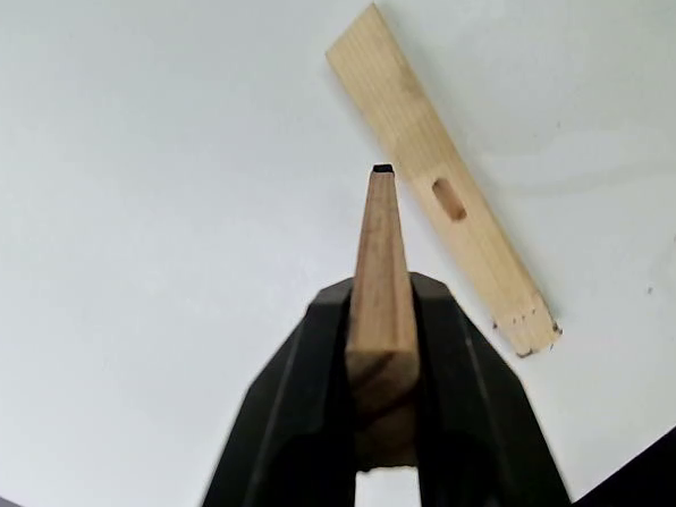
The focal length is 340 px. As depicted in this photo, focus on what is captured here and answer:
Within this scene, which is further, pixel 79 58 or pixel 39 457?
pixel 39 457

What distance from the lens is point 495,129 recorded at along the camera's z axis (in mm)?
209

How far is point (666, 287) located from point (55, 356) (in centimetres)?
47.2

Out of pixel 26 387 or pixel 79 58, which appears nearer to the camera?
pixel 79 58

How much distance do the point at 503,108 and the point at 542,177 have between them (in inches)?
1.98

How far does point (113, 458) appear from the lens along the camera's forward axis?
1.075ft

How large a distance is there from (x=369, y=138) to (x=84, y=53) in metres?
0.181

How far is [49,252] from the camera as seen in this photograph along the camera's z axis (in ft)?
0.889

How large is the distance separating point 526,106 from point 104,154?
27.1 cm

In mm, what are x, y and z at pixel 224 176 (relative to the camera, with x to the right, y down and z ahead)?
(-75, -51, 239)

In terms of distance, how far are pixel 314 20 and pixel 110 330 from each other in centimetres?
26.8

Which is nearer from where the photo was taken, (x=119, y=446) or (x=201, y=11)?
(x=201, y=11)

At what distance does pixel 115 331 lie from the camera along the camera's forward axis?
0.285 meters

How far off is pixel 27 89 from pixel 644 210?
1.328ft

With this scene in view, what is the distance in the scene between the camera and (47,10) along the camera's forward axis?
0.224 m

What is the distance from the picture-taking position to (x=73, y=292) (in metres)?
0.279

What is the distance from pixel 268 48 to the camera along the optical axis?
0.214 m

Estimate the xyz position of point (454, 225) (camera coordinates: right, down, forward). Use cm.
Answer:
(7.4, -1.8, 21.2)

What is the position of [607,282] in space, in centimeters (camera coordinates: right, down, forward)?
(18.8, 2.1, 22.5)

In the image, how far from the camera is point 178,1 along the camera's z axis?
8.42 inches

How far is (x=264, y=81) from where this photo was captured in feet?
0.718
